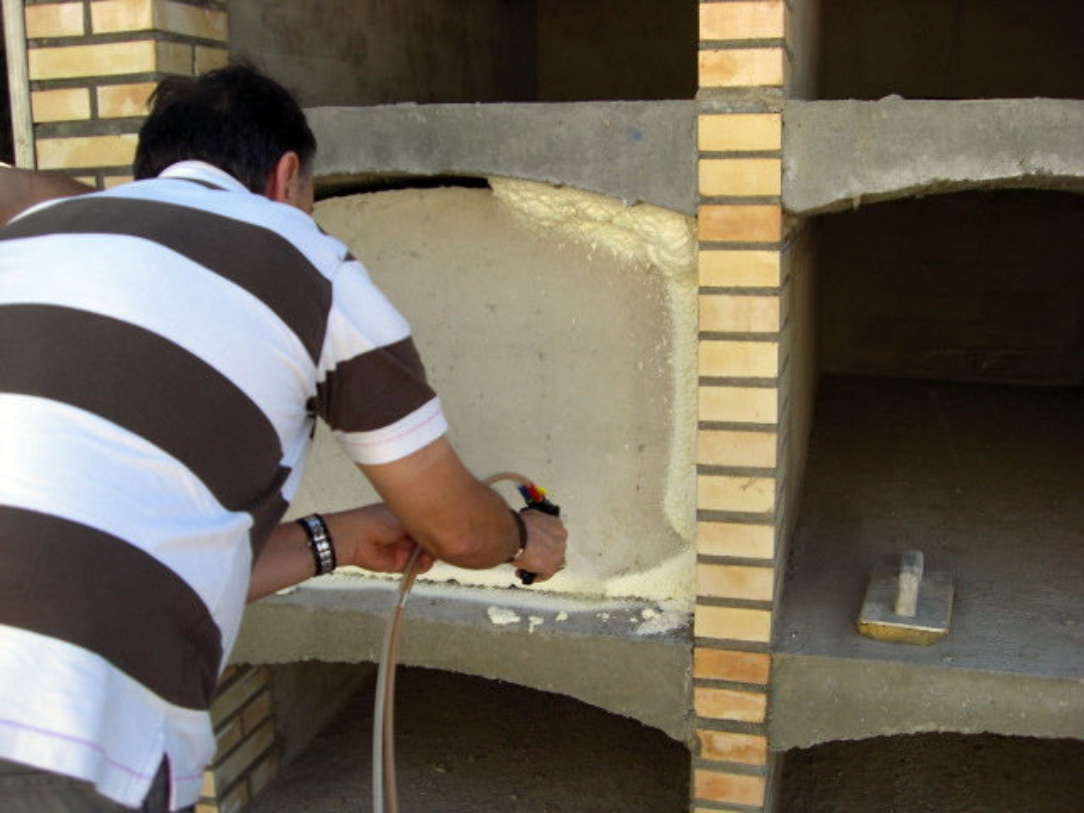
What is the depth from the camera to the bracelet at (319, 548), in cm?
134.0
